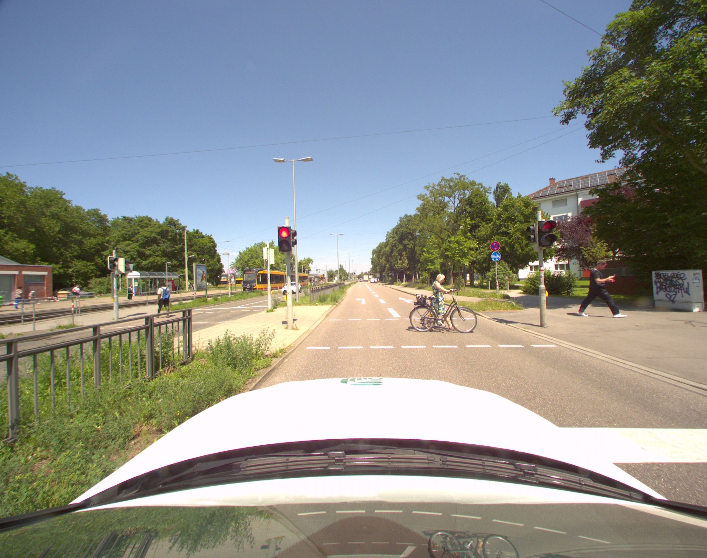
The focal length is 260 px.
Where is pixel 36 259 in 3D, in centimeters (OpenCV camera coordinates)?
(-6094, -335, 5010)

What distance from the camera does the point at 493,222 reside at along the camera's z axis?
31.1m

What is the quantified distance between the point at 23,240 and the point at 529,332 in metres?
73.2

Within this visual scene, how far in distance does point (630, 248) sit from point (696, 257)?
2.74m

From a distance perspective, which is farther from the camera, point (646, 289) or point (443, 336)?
point (646, 289)

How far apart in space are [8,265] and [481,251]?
45.1 m

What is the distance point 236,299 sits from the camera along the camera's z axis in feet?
76.3

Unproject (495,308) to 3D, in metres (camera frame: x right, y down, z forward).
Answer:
(5.70, 1.26, 10.97)

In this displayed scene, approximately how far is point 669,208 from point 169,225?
6754cm

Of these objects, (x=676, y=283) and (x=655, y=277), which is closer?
(x=676, y=283)

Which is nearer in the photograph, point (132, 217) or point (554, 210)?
point (554, 210)

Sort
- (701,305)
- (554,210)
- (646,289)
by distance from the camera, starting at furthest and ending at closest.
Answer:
(554,210)
(646,289)
(701,305)

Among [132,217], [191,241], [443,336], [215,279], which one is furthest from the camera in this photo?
[215,279]

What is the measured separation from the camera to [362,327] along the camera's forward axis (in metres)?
8.27

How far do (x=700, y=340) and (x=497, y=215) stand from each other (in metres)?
27.8

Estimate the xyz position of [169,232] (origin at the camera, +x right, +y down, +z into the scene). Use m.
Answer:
(-37.50, -8.76, 52.53)

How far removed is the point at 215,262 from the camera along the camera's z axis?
223 ft

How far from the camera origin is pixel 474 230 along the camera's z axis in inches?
1430

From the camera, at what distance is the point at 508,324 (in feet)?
27.4

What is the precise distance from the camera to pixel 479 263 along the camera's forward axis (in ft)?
105

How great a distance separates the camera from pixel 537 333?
6970 mm

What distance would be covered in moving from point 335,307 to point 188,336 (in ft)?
31.5

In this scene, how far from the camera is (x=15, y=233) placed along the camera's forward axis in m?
43.9
